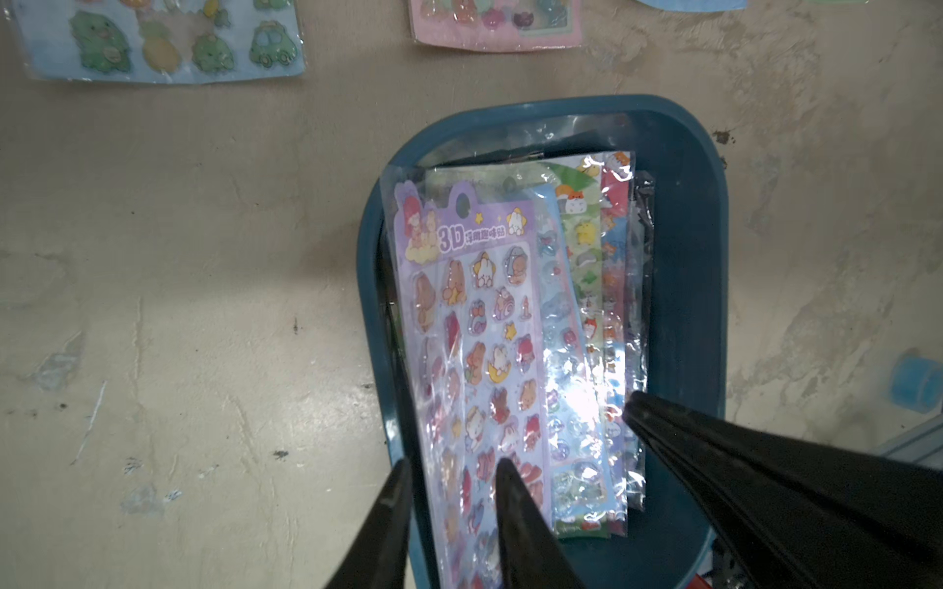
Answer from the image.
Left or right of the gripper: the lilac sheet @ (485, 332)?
right
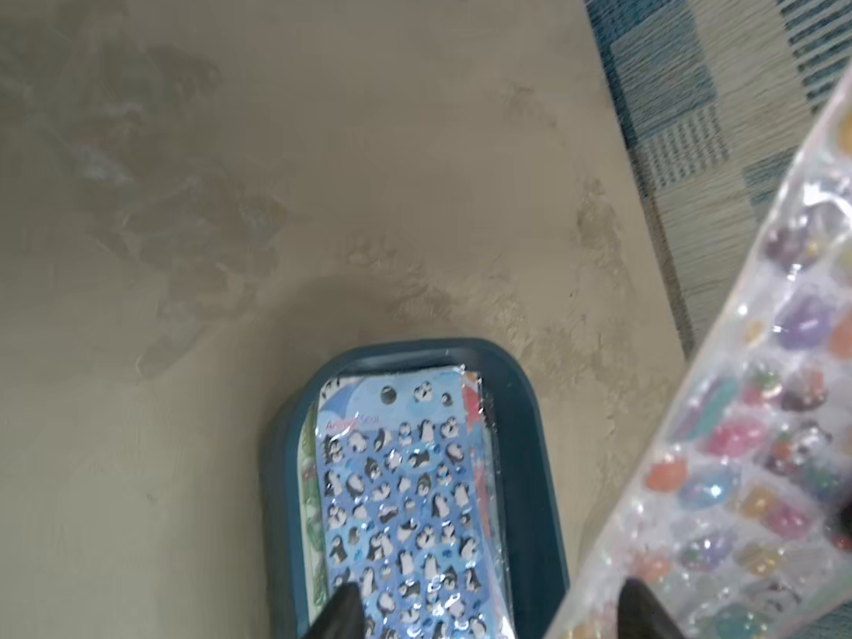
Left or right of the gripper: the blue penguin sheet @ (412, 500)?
left
